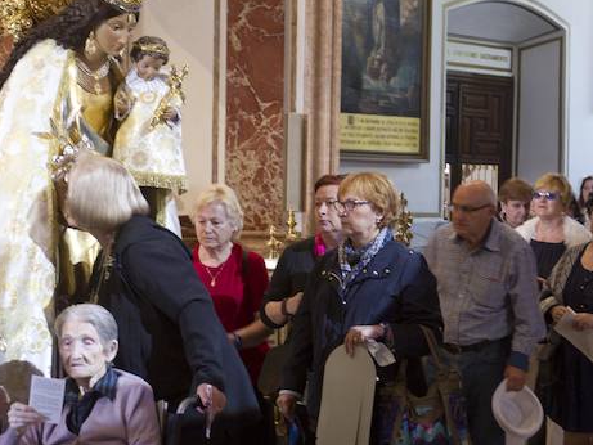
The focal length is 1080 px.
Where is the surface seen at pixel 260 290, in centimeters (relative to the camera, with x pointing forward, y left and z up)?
(456, 15, -28)

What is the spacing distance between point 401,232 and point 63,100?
241 cm

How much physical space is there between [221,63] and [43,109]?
125 inches

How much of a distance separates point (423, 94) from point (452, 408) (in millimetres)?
8634

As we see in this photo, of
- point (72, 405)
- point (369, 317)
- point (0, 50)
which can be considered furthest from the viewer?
point (0, 50)

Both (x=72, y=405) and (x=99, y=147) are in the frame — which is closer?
(x=72, y=405)

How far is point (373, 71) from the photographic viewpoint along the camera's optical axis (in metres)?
11.8

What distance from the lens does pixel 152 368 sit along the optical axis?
3.24 meters

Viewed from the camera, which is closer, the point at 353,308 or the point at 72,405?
the point at 72,405

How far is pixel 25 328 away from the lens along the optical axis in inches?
167

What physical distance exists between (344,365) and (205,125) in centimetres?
404

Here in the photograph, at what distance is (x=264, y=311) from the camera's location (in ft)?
14.4

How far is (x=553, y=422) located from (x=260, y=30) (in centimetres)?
367

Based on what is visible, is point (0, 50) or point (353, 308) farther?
point (0, 50)

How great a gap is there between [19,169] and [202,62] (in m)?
3.21

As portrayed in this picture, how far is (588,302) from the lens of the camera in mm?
4701

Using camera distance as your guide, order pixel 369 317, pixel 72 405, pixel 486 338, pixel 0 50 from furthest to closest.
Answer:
pixel 0 50 > pixel 486 338 > pixel 369 317 > pixel 72 405

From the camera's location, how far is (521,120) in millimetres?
14377

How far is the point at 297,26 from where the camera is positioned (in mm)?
7563

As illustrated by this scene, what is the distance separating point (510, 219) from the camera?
619cm

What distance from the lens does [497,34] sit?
1419cm

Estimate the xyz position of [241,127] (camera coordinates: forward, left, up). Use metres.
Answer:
(7.56, 0.39, 0.66)

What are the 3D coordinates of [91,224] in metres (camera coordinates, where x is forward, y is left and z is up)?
(3.24, 0.61, -0.01)
